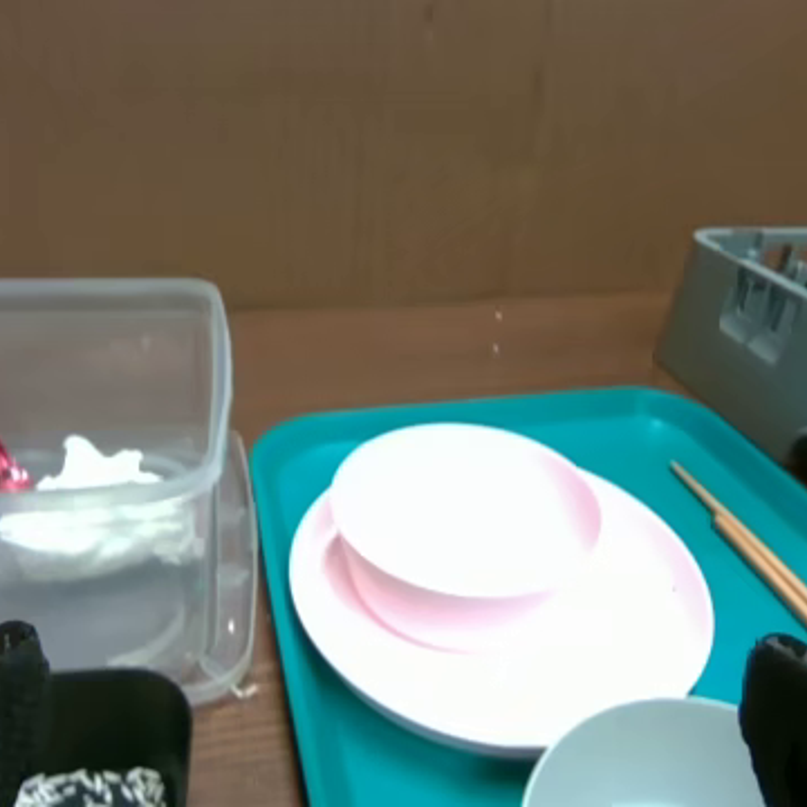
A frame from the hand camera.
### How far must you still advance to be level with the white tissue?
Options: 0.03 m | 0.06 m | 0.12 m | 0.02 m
0.12 m

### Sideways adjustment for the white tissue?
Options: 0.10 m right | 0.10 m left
0.10 m left

